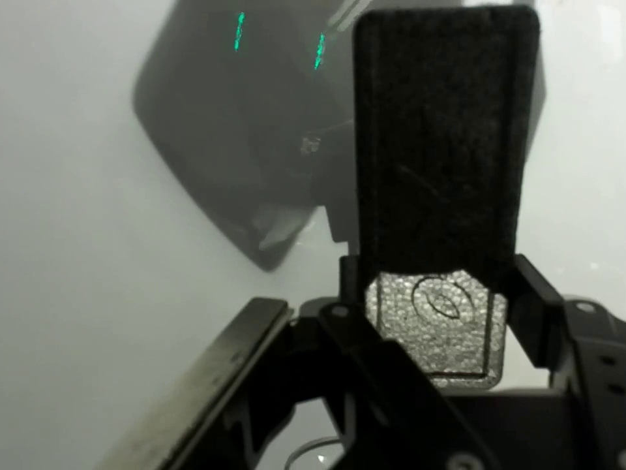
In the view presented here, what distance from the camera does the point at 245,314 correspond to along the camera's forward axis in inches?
4.69

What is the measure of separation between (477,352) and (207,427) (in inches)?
3.84

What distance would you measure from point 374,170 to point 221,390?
0.074 metres

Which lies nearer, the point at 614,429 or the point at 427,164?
the point at 614,429

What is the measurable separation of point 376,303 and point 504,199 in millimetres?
50

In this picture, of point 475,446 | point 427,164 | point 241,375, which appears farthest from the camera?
point 427,164

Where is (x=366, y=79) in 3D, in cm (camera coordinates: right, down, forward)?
(1.4, -4.2, 12.9)

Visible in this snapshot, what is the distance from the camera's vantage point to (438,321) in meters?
0.150

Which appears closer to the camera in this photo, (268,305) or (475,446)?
(475,446)

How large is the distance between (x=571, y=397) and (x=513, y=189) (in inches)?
2.55

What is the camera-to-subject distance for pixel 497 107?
0.128 meters

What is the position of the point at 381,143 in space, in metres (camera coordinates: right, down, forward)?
(0.020, -0.026, 0.134)

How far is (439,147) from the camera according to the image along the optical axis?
5.25 inches

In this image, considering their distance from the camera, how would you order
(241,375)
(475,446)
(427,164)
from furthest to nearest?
1. (427,164)
2. (241,375)
3. (475,446)

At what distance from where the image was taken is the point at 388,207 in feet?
0.463

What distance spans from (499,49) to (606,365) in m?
0.082

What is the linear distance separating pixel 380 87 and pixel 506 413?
87mm

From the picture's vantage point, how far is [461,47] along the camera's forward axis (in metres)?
0.124

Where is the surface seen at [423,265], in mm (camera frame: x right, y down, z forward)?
(34, 9, 146)

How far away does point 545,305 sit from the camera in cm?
12.7

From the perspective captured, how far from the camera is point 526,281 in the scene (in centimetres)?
14.0

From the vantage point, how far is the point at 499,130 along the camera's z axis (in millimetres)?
130

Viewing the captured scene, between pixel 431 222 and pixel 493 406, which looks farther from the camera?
pixel 431 222
